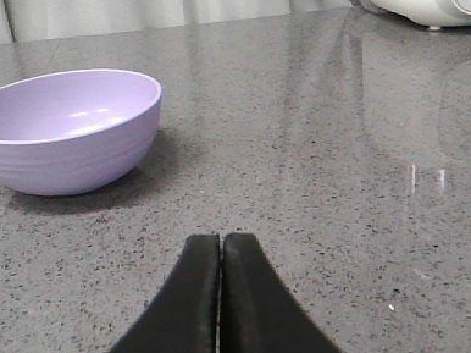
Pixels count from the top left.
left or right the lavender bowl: left
